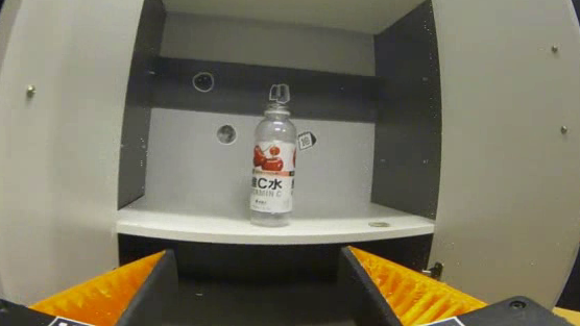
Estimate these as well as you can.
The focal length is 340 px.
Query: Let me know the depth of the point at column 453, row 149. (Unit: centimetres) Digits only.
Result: 44.3
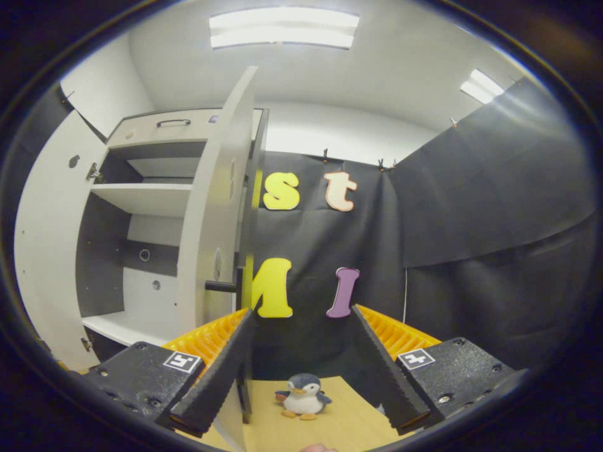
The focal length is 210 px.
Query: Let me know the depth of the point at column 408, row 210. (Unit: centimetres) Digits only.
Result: 95.2
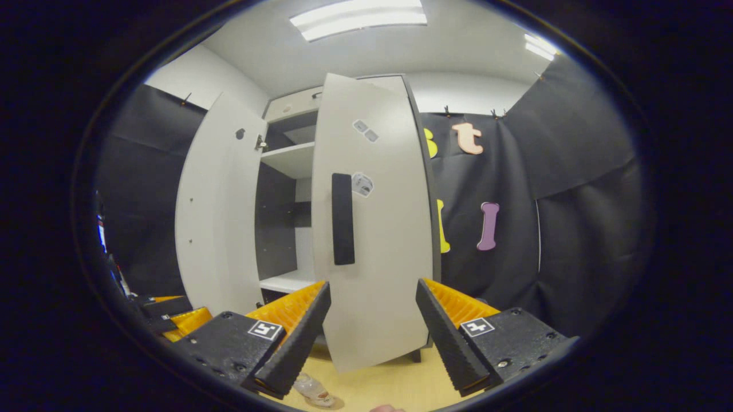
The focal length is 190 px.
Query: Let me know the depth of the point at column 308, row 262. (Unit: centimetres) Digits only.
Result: 70.2
